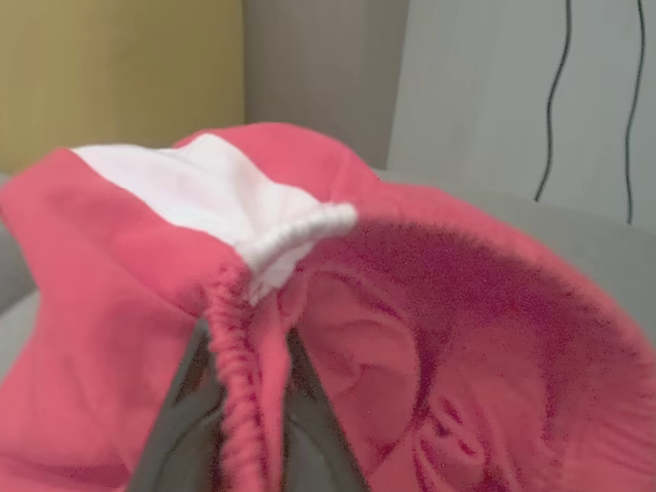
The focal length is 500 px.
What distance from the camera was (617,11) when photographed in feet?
2.892

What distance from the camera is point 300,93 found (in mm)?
815

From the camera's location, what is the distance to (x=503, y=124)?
1.036 meters

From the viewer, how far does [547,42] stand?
0.941 m

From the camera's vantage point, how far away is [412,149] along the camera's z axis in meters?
1.109

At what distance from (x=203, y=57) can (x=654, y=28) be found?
0.702m

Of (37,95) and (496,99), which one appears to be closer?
(37,95)

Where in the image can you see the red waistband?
(241, 385)

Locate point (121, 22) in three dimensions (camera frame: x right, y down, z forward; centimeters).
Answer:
(-22.9, -25.1, 54.5)

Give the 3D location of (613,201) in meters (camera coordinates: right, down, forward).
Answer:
(0.520, -0.079, 1.022)

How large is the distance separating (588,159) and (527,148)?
0.105m

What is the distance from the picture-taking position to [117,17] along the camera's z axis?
1.774 ft

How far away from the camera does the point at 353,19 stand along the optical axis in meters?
0.740

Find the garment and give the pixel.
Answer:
(457, 385)

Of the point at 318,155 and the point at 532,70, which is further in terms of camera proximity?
the point at 532,70

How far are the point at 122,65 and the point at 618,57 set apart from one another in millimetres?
789

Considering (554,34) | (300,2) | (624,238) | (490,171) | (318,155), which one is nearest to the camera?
(318,155)

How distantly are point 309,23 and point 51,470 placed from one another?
753 millimetres

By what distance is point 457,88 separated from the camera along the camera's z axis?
1.027 metres
